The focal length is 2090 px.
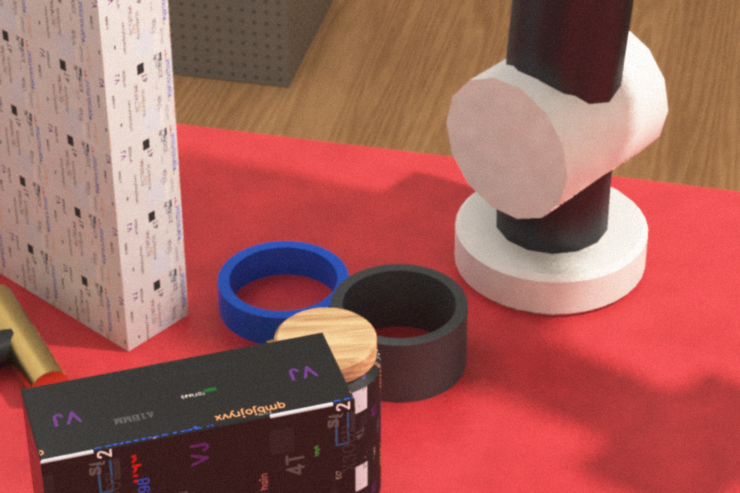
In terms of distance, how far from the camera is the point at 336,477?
1.100 metres

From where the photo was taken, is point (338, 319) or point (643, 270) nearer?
point (338, 319)

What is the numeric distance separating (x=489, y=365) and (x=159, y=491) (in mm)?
403

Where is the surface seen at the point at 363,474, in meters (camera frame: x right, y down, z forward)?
(-0.004, 0.140, 1.278)

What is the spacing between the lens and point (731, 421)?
1373mm

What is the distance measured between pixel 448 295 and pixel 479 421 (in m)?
0.095

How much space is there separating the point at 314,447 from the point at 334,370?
4.2cm

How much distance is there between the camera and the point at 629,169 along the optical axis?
3307mm

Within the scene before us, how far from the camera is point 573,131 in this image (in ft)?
4.544

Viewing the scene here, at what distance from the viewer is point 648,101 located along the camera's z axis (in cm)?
143.7

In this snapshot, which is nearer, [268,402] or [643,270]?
[268,402]

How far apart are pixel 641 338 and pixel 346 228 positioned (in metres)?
0.246

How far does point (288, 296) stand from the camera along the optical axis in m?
1.487

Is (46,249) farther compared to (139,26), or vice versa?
(46,249)

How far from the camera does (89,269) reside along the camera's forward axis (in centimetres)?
142.3

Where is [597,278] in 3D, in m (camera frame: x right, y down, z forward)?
(0.158, 0.022, 1.453)

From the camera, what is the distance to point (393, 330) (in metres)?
1.455

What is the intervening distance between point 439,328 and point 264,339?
0.134 m

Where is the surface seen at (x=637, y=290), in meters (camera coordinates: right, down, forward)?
(0.190, 0.032, 1.492)

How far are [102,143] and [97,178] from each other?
31mm

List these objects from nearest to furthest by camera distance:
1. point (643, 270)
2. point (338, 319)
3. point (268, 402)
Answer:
point (268, 402)
point (338, 319)
point (643, 270)

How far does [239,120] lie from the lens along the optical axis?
343.2cm

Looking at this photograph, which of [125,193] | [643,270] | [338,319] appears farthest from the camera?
[643,270]
